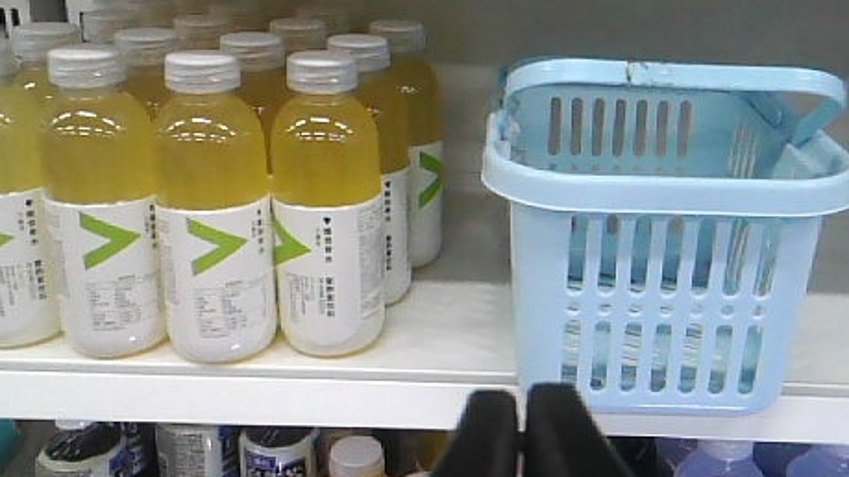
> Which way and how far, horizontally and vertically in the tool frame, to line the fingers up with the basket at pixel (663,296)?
right 0.082 m, down 0.144 m
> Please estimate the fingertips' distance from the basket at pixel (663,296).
roughly 0.373 m
